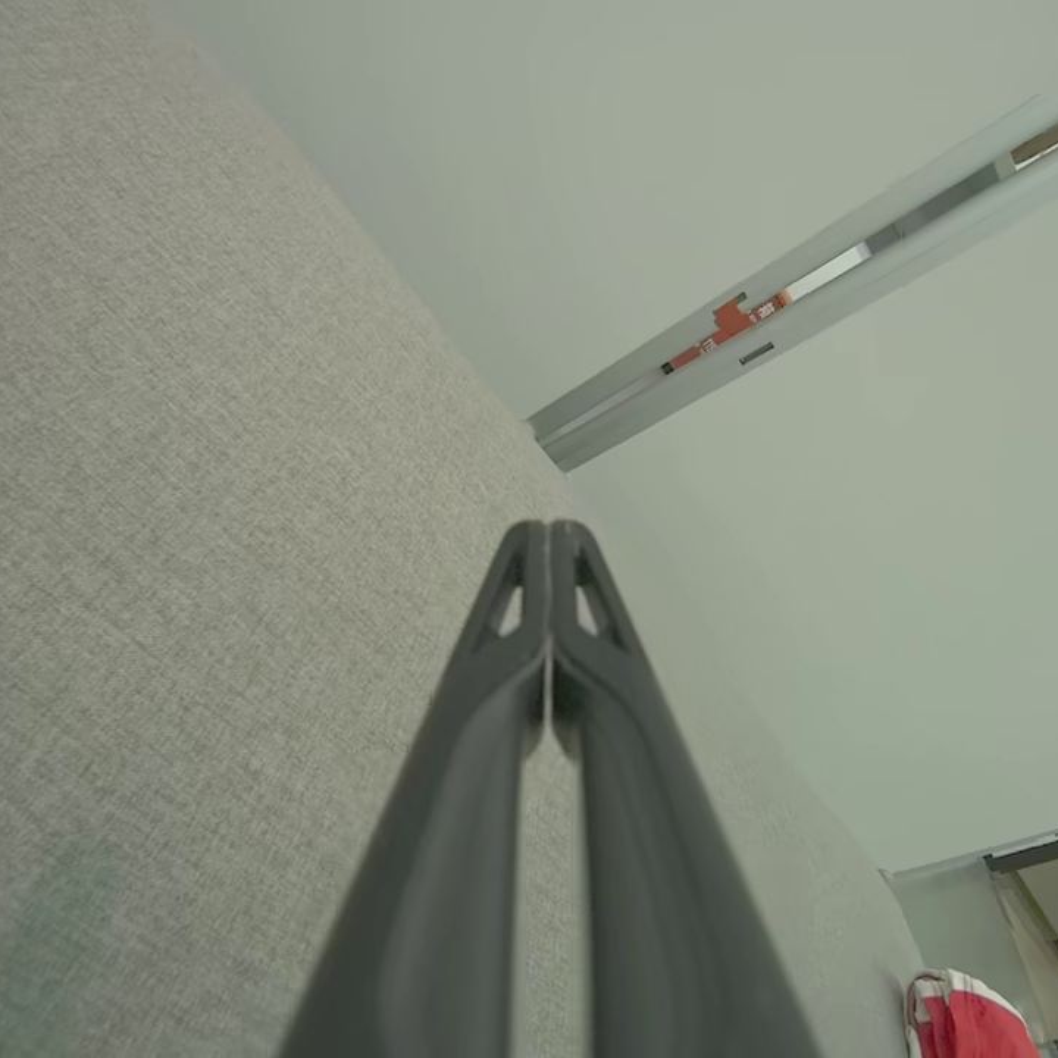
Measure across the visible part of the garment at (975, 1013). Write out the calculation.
Physical span ≈ 7.4 cm
Opposite edges: (904, 1013), (1019, 1013)
Span in pixels = 1019 - 904 = 115 px
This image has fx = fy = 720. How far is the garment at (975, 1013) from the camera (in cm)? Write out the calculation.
Depth = focal length · physical span / span in pixels = 720 · 7.4 / 115 = 46.3 cm
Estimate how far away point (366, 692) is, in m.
0.22
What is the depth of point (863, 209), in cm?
63.8
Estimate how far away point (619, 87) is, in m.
0.61
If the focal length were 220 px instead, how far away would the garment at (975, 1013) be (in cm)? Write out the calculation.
Depth = focal length · physical span / span in pixels = 220 · 7.4 / 115 = 14.2 cm
